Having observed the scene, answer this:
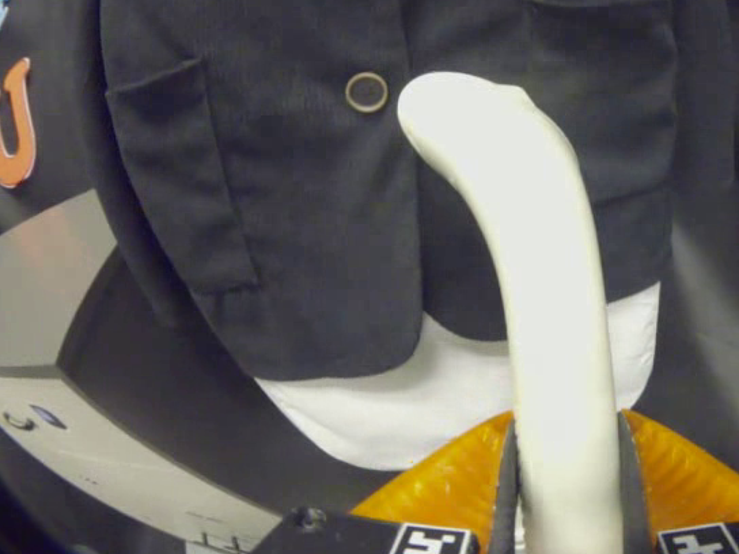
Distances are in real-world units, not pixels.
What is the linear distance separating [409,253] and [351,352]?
9.1 cm

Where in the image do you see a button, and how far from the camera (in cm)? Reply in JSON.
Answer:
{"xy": [367, 90], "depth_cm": 20.4}

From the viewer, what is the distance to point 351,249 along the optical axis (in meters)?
0.253

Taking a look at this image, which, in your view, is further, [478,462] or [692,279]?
[692,279]

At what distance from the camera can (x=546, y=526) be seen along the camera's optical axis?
0.096 m

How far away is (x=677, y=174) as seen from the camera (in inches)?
9.64

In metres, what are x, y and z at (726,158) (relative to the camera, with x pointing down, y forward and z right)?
(-0.104, 0.233, 0.256)

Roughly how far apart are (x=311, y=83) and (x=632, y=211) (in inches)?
8.17

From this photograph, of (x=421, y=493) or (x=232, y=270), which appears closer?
(x=421, y=493)

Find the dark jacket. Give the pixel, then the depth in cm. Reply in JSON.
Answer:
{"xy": [268, 155], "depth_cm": 22.7}

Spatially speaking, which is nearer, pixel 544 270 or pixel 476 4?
pixel 544 270

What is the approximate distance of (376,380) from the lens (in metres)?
0.313

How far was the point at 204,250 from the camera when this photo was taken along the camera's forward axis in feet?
0.850

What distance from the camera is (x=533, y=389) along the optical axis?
115mm

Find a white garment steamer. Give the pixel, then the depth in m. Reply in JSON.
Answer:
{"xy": [544, 288], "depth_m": 0.117}

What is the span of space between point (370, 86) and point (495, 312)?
0.565 ft

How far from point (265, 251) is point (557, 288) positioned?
186 millimetres

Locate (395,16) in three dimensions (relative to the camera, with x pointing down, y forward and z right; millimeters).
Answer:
(-142, 181, -2)

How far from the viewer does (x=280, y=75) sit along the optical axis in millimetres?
202

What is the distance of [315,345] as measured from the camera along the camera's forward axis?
292 mm
